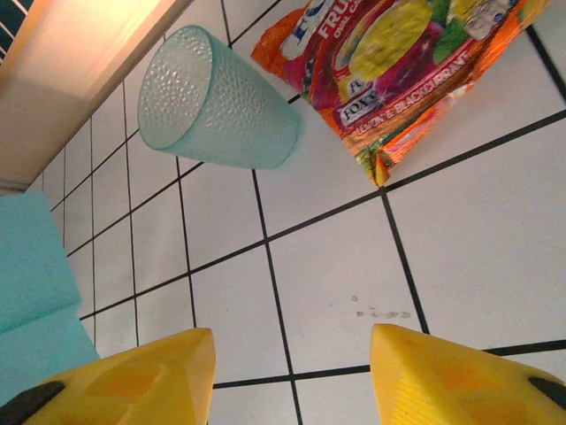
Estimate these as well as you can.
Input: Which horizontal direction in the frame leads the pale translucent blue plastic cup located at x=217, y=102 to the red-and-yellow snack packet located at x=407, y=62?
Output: right
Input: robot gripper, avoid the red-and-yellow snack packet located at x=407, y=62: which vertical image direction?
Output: down
